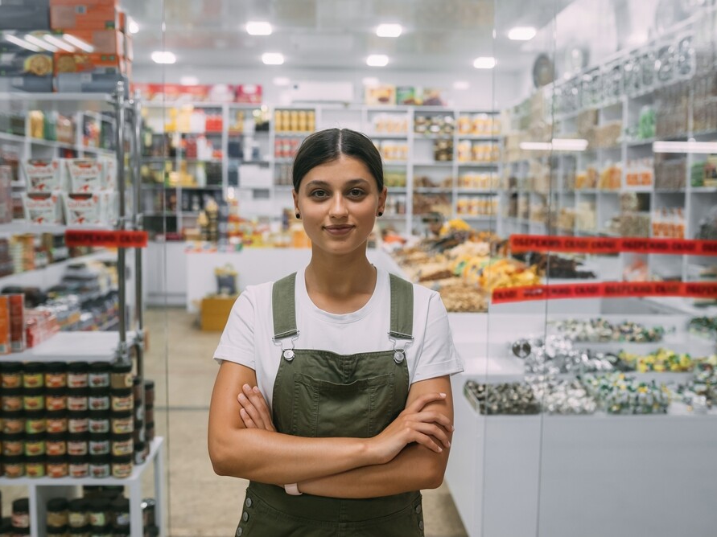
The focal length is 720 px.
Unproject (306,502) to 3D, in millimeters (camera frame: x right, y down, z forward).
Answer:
(-94, 429, 1321)

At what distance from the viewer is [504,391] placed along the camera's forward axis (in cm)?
274

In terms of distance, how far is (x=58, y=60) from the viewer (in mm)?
2584

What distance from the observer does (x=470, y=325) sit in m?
3.41

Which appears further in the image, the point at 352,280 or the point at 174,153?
the point at 174,153

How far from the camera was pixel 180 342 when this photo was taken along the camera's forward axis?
7224 millimetres

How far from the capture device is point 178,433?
14.7 feet

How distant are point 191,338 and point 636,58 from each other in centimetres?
544

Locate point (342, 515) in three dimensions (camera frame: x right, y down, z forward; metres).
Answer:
(-0.03, 0.46, 1.32)

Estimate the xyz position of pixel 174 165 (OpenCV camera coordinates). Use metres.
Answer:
(-2.50, -1.40, 9.79)

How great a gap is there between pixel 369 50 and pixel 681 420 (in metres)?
7.05

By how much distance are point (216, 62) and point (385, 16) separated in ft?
11.3

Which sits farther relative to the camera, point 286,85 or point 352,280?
point 286,85

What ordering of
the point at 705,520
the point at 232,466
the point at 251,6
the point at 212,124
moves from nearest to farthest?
the point at 232,466 < the point at 705,520 < the point at 251,6 < the point at 212,124

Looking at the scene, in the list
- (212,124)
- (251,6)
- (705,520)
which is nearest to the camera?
(705,520)

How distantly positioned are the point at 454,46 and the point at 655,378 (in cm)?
649

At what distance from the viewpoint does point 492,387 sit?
2.76 metres

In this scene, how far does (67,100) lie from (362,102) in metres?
6.91

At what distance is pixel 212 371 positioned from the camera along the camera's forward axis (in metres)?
5.90

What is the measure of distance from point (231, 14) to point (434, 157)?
10.6 feet

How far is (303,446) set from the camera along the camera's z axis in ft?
4.11

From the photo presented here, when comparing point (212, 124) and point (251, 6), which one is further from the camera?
point (212, 124)

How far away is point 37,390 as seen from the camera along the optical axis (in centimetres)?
257
